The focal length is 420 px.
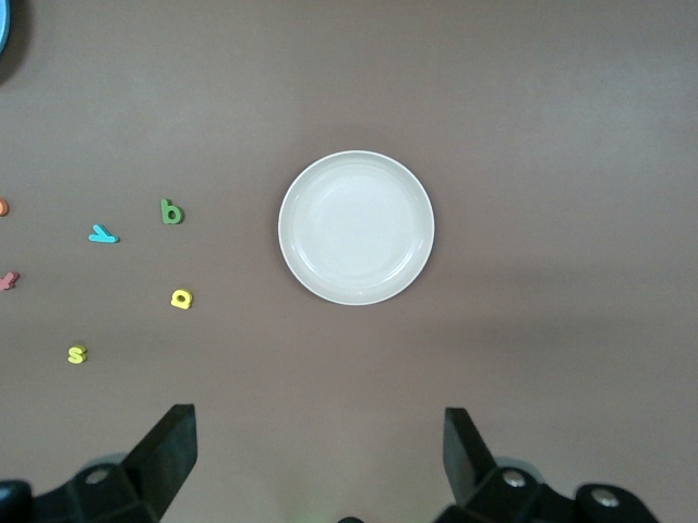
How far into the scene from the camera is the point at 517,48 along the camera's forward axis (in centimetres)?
51.6

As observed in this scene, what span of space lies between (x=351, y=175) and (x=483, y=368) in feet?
1.077

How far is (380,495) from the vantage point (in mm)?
643

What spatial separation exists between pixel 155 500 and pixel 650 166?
64.4cm

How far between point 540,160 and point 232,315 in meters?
0.460

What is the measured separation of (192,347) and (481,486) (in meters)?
0.558

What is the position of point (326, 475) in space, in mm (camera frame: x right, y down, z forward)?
(-38, 323, 637)

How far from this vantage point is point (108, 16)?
0.510 metres

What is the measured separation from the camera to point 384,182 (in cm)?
54.0

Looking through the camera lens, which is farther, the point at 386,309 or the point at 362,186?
the point at 386,309

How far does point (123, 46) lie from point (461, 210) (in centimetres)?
47.3

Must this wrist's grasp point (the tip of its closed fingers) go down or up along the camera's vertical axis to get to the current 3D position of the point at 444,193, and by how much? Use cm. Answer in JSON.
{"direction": "up", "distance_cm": 15.1}

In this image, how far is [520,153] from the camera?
0.540 m

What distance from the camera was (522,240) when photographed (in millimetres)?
563

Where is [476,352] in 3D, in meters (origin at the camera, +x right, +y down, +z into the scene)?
(0.176, 0.126, 0.595)

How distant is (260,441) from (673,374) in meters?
0.608

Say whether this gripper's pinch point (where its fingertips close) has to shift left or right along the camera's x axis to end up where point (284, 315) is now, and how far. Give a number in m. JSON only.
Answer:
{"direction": "left", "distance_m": 0.083}

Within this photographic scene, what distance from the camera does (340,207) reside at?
55.0cm

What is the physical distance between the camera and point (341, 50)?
20.36 inches

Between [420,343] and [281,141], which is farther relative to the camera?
[420,343]

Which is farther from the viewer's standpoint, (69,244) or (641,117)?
(69,244)

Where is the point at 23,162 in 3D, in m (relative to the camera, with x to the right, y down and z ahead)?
(-0.428, -0.131, 0.546)

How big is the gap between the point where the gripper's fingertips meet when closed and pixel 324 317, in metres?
0.423

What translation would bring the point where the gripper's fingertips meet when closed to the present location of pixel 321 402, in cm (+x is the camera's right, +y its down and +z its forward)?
(-3.3, 14.3, 44.9)

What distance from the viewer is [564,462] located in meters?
0.629
